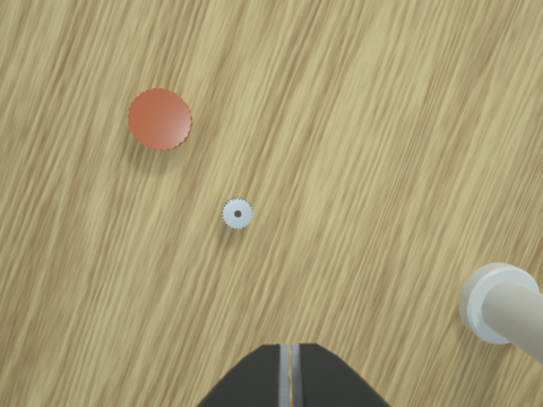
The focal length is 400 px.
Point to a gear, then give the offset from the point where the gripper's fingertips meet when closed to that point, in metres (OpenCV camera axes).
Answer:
(236, 218), offset (-0.038, -0.027, 0.283)

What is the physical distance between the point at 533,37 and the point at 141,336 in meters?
0.515

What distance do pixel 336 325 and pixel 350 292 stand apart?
3.9 cm

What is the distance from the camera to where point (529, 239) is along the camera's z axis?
1.469 feet

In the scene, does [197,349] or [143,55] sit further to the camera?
[197,349]

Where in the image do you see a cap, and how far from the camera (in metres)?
(160, 119), 0.369 metres

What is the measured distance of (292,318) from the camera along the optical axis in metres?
0.427

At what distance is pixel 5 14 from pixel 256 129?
0.239 meters

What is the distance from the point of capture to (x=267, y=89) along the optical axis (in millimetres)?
395

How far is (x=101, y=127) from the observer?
0.382 m

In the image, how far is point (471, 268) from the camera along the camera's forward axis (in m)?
0.444

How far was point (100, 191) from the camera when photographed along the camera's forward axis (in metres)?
0.390

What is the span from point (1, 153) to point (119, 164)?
3.99 inches

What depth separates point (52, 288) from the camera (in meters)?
0.396

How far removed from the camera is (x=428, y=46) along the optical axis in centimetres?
40.7

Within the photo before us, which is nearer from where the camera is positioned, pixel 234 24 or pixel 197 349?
pixel 234 24

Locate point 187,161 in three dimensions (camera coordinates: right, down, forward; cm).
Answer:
(-8.1, -4.1, 39.5)

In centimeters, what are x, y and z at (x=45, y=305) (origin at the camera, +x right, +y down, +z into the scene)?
(-21.7, 9.9, 39.7)
